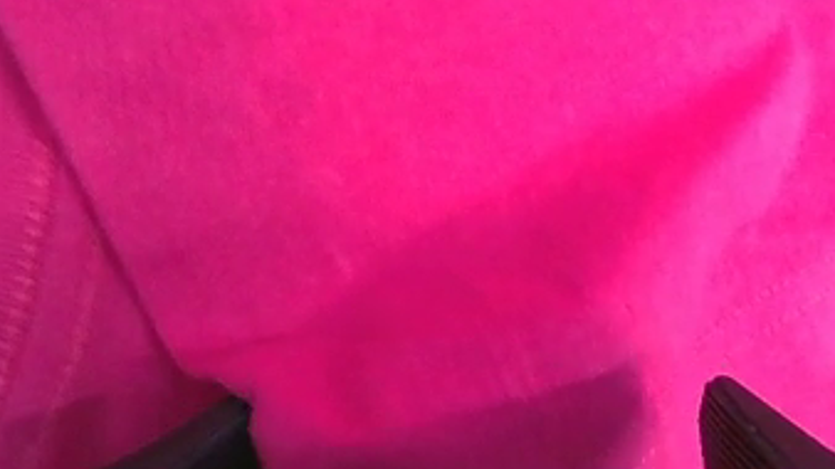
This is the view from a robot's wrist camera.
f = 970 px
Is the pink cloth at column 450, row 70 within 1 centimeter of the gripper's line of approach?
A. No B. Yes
A.
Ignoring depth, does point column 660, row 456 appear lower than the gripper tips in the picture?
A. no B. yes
B.
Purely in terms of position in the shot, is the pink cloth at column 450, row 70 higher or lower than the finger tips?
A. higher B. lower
A.
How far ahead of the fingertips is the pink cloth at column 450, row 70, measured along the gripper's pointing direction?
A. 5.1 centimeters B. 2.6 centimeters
A.
